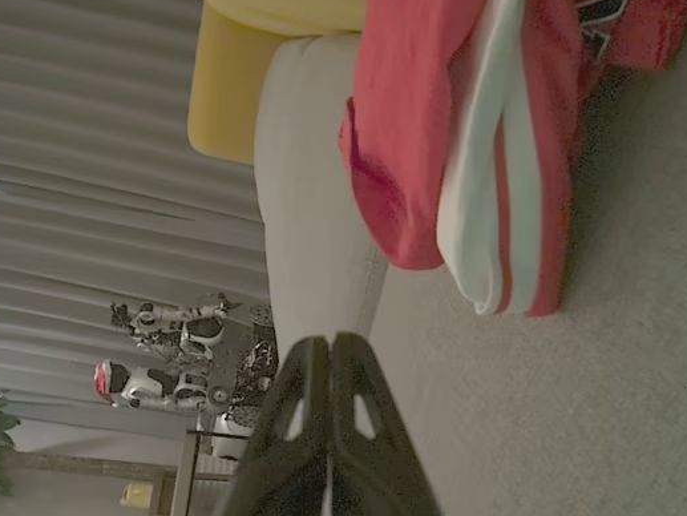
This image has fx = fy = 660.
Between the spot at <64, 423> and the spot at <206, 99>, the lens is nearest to the spot at <206, 99>.
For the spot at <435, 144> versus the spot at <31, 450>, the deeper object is the spot at <31, 450>.
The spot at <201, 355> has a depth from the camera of 3.8 m.
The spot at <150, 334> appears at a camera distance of 3.8 m.
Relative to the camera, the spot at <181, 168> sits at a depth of 3.9 m.
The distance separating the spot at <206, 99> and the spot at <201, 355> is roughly 1.5 m.
